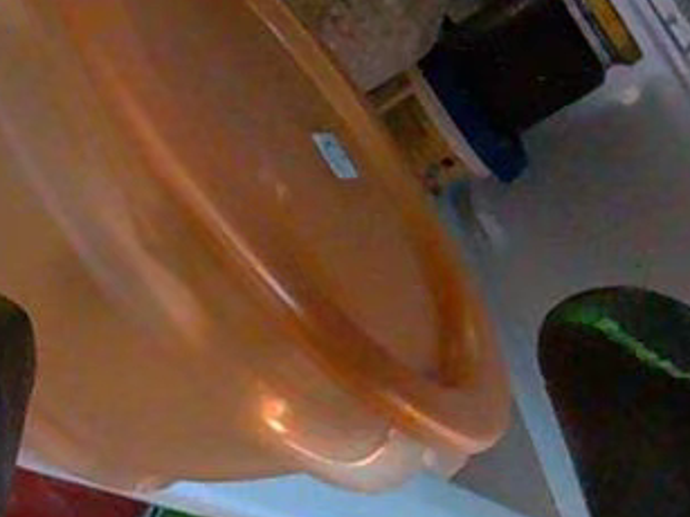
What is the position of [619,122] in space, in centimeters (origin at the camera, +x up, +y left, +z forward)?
(7.1, -14.2, 50.5)

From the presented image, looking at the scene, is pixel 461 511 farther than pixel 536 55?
No

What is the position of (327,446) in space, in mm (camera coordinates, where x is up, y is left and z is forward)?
(-26, 3, 124)

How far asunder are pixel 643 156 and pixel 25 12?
0.43 meters

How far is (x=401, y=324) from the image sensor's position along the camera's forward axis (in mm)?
168

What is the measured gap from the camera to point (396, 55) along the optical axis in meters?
0.39

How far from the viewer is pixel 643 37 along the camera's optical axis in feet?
1.69

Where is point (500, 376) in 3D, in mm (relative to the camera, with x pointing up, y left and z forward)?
(-22, -28, 175)

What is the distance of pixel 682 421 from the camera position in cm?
7.9

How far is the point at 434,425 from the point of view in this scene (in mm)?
131

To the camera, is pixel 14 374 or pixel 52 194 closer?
pixel 14 374

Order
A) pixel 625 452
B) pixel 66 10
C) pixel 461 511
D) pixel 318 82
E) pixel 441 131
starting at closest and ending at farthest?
pixel 625 452 → pixel 66 10 → pixel 318 82 → pixel 461 511 → pixel 441 131

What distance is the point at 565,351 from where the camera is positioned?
99 mm

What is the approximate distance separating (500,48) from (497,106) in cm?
2.9

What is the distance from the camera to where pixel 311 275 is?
0.12m

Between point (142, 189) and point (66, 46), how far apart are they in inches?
0.78

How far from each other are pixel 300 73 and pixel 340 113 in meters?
0.01

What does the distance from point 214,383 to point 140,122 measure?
35 mm

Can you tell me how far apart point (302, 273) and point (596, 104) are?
1.410ft

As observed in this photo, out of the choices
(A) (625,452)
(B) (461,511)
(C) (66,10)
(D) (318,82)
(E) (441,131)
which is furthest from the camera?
(E) (441,131)

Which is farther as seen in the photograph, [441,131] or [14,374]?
[441,131]

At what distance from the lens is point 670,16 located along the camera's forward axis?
0.50m

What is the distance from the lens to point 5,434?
8.7 cm
